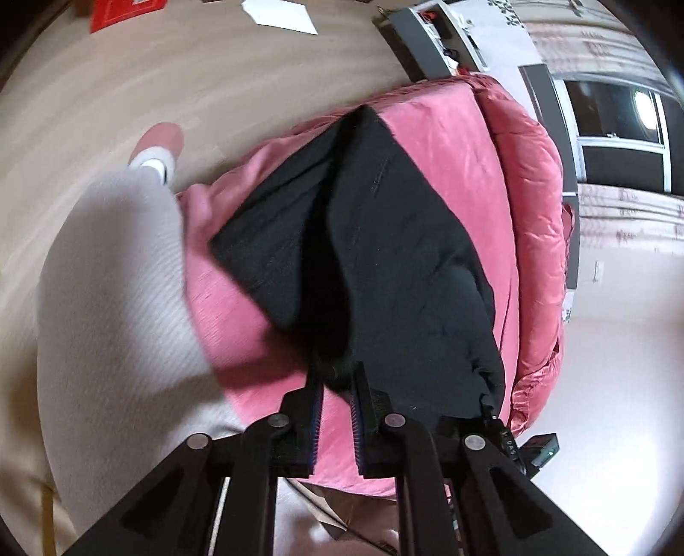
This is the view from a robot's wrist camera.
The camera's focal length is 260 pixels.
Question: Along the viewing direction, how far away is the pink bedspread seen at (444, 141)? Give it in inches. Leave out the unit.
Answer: 11.9

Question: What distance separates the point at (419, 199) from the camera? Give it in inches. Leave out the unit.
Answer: 7.9

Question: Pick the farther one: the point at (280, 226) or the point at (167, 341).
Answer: point at (280, 226)

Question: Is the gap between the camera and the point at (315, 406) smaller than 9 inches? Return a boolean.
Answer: True

